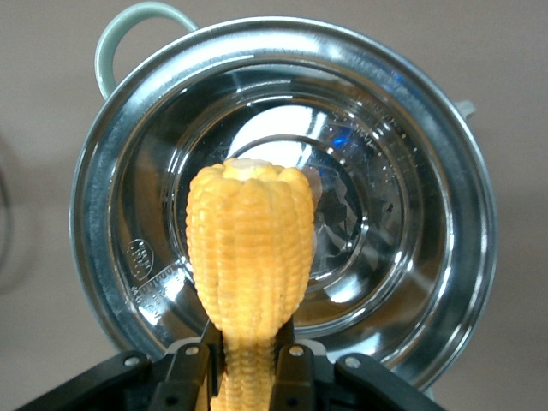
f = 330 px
Operator: Looking at this photo, what's the depth of the corn seen at 249,248?
Robot: Roughly 0.12 m
Operator: Estimate depth: the spot at 225,175.
Robot: Roughly 0.13 m
Operator: In this picture, how far from the camera is the spot at 92,370?
Robot: Roughly 0.11 m
Operator: Tell me how far into the scene the spot at 205,189 sits, measured from the camera.
Robot: Roughly 0.12 m
Operator: Which of the two, the spot at 216,354 or the spot at 363,273, is further from the camera?
Robot: The spot at 363,273
